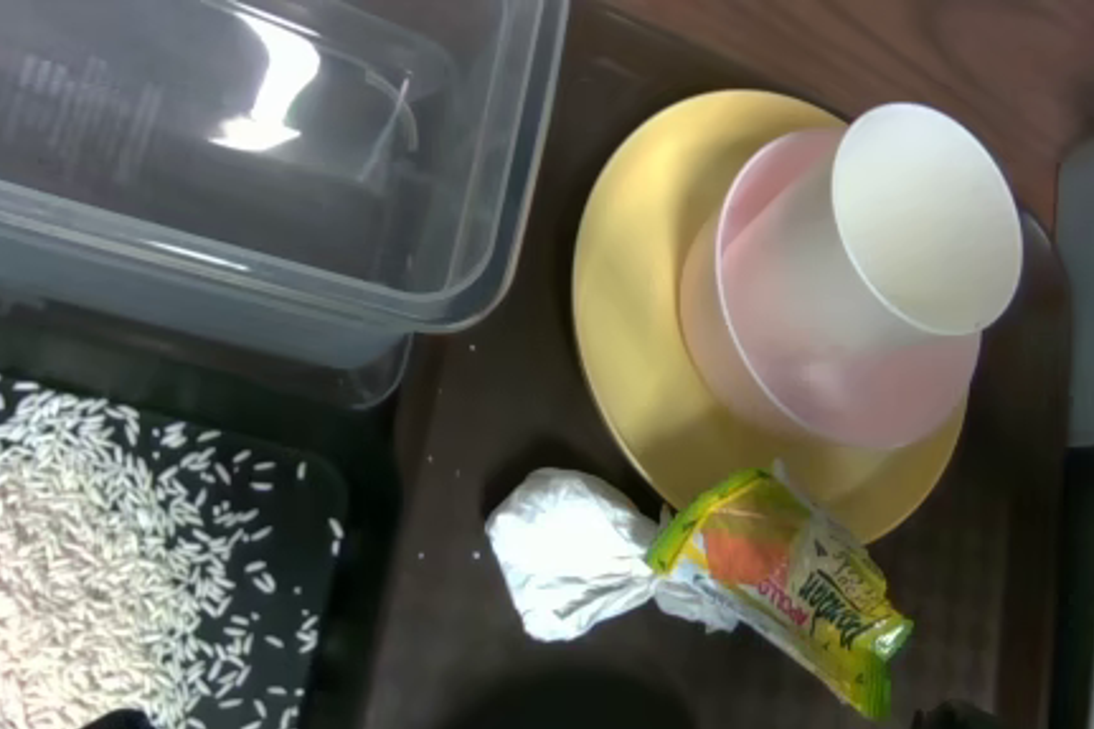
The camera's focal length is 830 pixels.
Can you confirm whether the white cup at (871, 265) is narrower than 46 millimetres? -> no
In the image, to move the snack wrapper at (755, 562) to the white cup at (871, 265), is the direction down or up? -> up
